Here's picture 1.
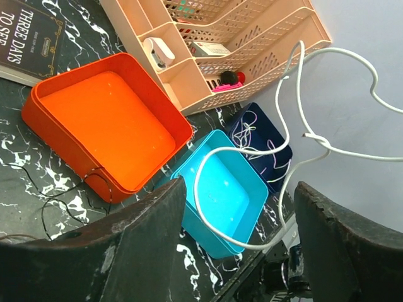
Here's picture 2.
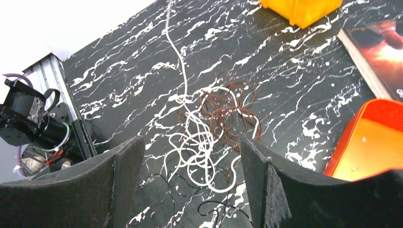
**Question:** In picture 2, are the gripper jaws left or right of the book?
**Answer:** Left

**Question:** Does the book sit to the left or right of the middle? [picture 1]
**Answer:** Left

